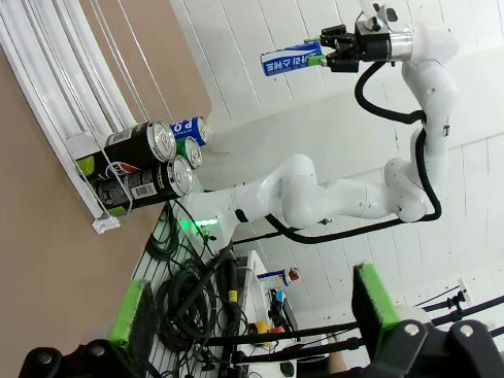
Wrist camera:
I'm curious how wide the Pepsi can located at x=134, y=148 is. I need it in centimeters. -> 5.3 centimeters
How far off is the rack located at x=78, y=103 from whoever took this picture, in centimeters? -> 50.5 centimeters
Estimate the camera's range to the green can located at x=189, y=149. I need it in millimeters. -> 542 millimeters
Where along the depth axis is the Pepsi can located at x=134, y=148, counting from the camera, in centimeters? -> 43.9 centimeters
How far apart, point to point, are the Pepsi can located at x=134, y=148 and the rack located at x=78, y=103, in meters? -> 0.151 meters
